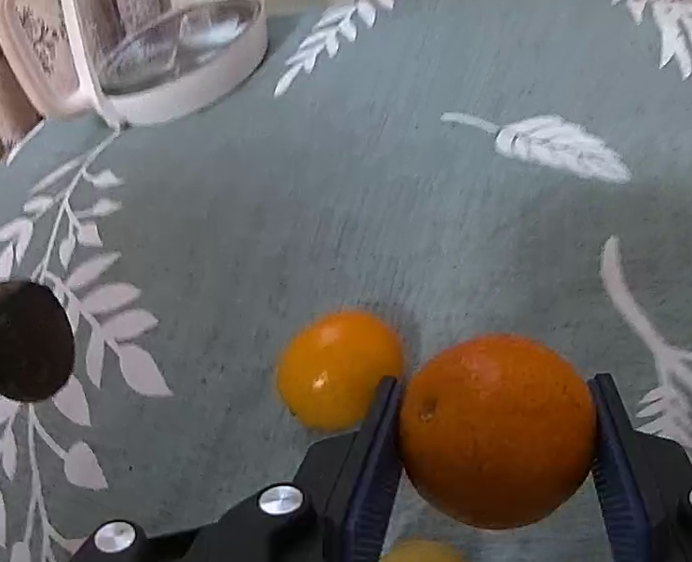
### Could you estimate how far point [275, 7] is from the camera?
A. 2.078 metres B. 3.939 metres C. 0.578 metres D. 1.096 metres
C. 0.578 metres

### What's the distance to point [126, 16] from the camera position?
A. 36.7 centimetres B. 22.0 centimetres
A. 36.7 centimetres

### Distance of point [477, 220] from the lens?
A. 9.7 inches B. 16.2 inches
A. 9.7 inches

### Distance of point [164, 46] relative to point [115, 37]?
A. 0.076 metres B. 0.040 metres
B. 0.040 metres

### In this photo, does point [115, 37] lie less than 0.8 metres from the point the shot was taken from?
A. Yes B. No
A. Yes

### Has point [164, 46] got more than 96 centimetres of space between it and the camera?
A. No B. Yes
A. No

